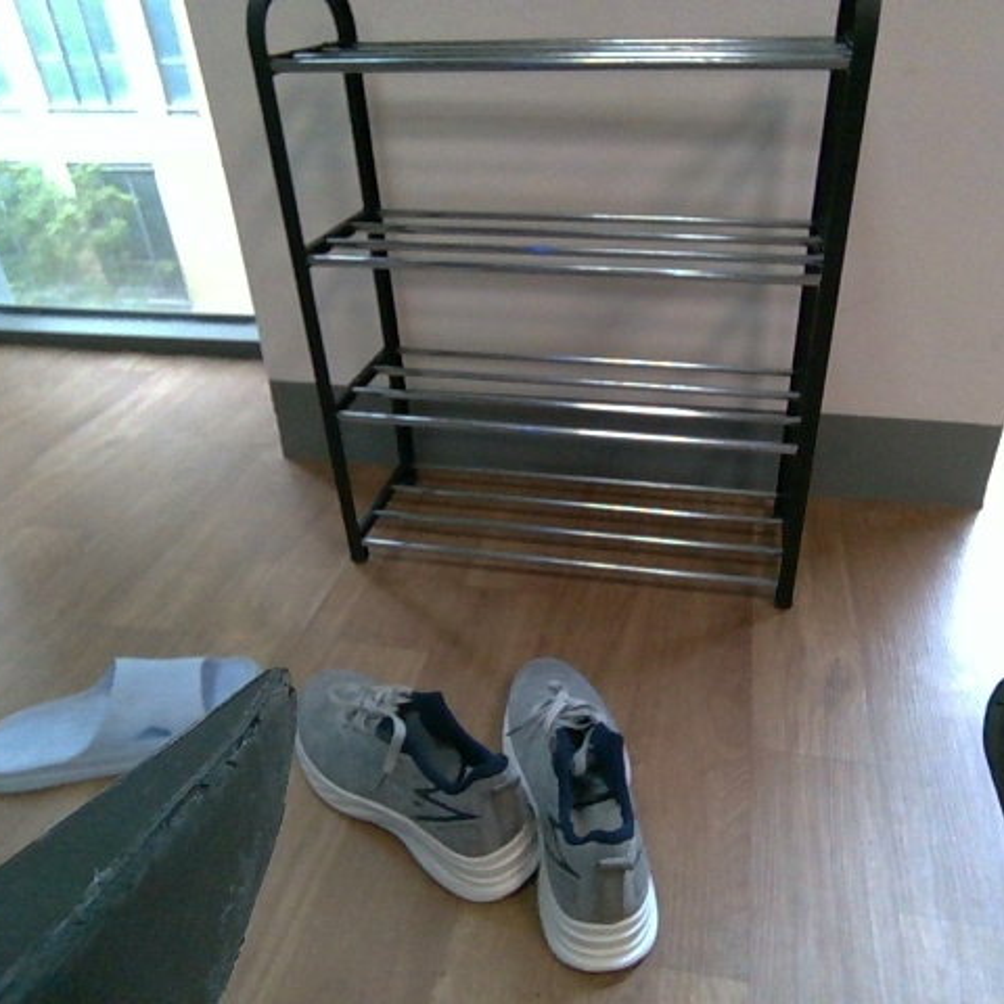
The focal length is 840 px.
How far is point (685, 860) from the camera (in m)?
0.66
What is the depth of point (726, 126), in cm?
82.5
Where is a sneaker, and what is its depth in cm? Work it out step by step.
Position in the image: (561, 733)
Edges: (537, 822), (629, 803)
Apparent span = sqrt((629 - 537)^2 + (822 - 803)^2) = 94 px
True span ≈ 7.1 cm
Depth = focal length * true span / apparent span = 840 * 7.1 / 94 = 63.4 cm
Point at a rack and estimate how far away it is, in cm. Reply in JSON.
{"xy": [500, 511], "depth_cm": 108.3}
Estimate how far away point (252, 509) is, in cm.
109.0
